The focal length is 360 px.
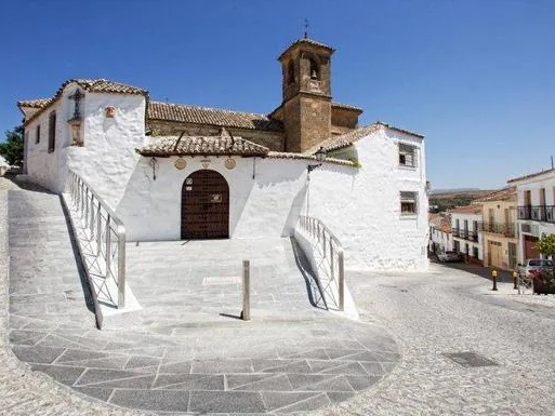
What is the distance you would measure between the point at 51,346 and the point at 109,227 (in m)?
2.49

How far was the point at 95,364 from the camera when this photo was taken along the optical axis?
13.5ft

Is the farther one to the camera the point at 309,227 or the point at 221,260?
the point at 309,227

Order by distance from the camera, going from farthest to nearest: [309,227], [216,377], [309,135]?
[309,135]
[309,227]
[216,377]

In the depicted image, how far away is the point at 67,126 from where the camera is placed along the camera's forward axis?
40.1 ft

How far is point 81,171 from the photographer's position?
39.4 feet

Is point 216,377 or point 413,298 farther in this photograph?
point 413,298

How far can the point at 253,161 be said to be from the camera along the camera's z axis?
13.1 metres

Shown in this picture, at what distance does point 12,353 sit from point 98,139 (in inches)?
376

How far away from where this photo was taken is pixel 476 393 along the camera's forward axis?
4.06m

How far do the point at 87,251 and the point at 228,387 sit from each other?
519cm

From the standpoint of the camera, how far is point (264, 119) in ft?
73.7

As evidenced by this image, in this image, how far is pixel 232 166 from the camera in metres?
13.0

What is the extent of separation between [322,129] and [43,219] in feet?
51.4

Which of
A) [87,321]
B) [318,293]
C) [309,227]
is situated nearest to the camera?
[87,321]

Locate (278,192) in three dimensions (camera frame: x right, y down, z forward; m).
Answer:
(0.04, -0.57, 13.44)

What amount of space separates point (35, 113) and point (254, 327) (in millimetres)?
14901

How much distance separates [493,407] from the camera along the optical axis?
3761 millimetres

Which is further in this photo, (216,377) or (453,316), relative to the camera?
(453,316)

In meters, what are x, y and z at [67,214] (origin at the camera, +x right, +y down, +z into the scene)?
(-5.80, 0.18, 9.82)

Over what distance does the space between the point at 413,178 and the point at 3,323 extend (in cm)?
1768

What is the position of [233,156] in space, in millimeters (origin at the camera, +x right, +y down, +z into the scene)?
(-1598, -1873, 12881)

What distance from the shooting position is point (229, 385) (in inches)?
152
